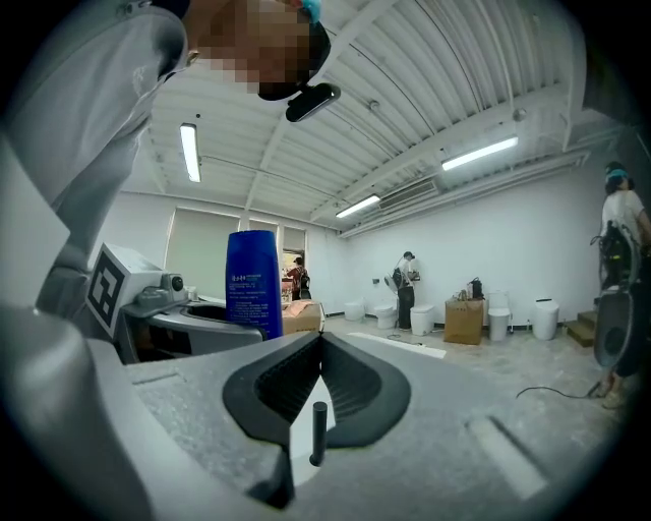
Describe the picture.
A fisheye view past a dark gripper shows a bottle nearby, a person leaning over at the upper left, and other people in a white-walled room with several toilets along the far wall.
Could you estimate how far pixel (407,236) is from the camera? Reply in plain English.
About 3.29 m from the camera.
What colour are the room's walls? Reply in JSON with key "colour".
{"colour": "white"}
Depth to pixel (399,166), please. Reply in plain English.
1.94 m or so.
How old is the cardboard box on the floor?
Can't tell from the photo.
If I'm looking through this camera, how far away is pixel (351,156)? Reply in plain English.
Estimated at 2.06 m.
Pixel (391,222) and the bottle at pixel (253,281): which is further from the camera? Reply in plain English.
That's pixel (391,222).
